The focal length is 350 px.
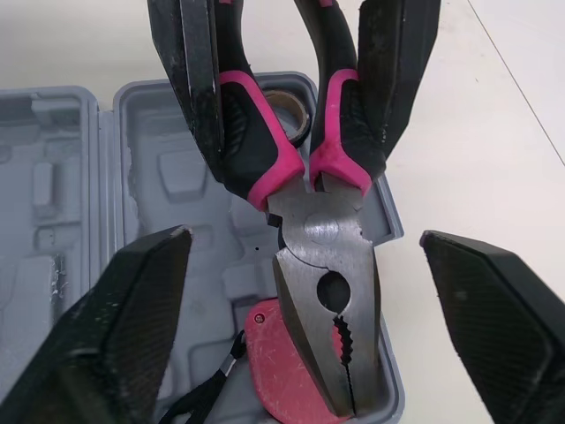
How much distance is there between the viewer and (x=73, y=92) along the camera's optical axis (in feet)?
0.61

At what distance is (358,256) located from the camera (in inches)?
3.55

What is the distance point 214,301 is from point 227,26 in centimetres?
12.1

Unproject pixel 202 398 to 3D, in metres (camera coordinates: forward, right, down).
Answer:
(0.152, -0.036, 0.082)

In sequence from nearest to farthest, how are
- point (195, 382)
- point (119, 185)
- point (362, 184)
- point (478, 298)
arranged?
point (478, 298), point (362, 184), point (195, 382), point (119, 185)

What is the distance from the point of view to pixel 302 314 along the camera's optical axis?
3.36 inches

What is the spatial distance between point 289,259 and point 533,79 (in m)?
0.29

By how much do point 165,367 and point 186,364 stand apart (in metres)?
0.09

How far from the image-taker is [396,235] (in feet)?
0.55

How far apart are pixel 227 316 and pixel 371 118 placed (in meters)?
0.12

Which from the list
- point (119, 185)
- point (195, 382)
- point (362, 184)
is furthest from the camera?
point (119, 185)

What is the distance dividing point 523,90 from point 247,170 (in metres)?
0.27

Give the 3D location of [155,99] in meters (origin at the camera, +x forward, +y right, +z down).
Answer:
(0.202, -0.075, -0.067)

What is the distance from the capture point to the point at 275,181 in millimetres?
90

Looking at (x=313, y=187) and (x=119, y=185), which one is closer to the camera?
(x=313, y=187)

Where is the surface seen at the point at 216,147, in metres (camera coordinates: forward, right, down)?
(0.089, -0.017, -0.017)

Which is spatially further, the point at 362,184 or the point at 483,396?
the point at 362,184

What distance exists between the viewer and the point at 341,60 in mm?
105

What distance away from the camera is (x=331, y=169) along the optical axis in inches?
3.69

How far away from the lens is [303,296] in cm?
8.6

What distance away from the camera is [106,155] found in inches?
7.14

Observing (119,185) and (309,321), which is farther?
(119,185)

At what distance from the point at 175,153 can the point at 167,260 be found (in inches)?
5.08
